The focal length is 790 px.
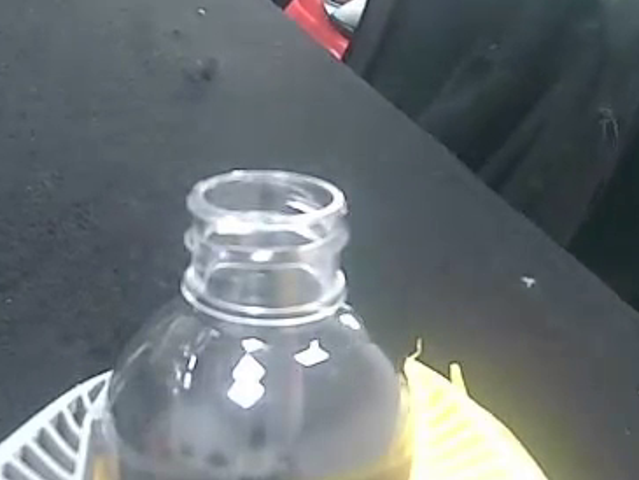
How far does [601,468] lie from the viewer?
0.33m

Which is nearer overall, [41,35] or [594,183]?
[41,35]

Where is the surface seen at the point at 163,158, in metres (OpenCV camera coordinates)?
(-0.068, -0.036, 0.346)

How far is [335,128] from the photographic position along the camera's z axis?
43.6cm

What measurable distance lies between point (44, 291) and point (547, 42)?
0.44 metres

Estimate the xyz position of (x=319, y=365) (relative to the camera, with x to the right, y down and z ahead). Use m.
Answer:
(0.000, 0.017, 0.106)

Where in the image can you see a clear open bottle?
[254, 449]

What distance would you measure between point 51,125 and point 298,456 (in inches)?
10.40

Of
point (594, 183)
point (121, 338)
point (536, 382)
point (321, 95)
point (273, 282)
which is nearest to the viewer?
point (273, 282)

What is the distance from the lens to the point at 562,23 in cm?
58.1

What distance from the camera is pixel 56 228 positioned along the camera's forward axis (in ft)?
0.94

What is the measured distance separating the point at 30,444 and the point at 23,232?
0.19 m

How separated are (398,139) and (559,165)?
19.4 centimetres

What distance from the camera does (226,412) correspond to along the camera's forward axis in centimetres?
10.2

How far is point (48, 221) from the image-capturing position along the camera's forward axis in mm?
287

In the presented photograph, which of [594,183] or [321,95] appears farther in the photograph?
[594,183]

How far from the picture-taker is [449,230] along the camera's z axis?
0.41 m

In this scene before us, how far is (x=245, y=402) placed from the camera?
102mm
